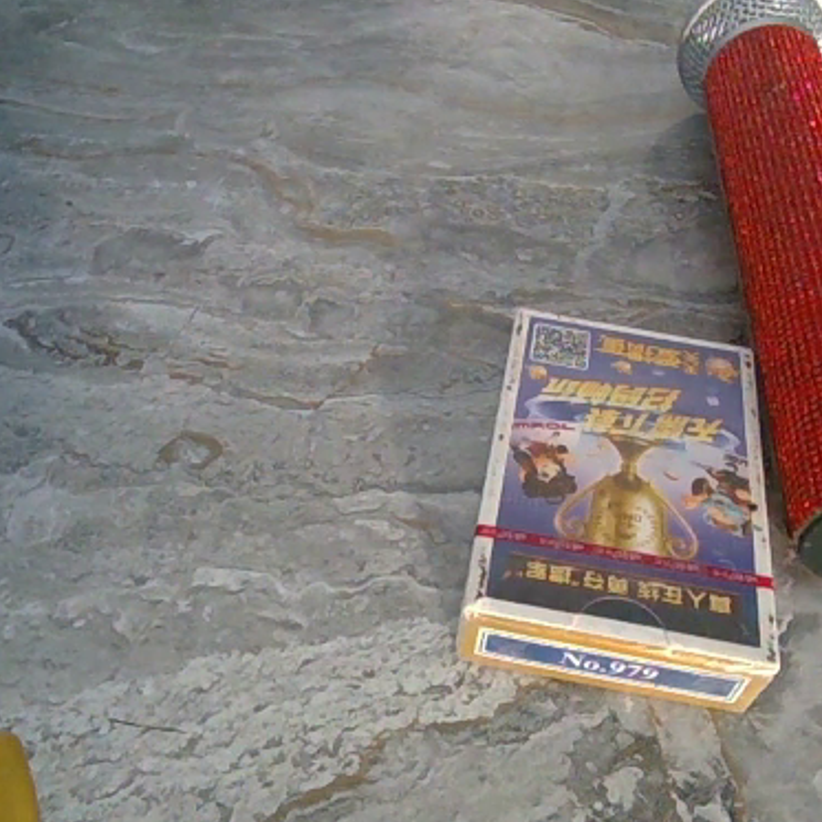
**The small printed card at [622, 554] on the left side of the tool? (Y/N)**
N

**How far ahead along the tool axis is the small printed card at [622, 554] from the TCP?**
0.076 m

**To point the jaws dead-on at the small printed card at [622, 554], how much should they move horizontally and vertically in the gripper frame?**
0.034 m right and 0.021 m down

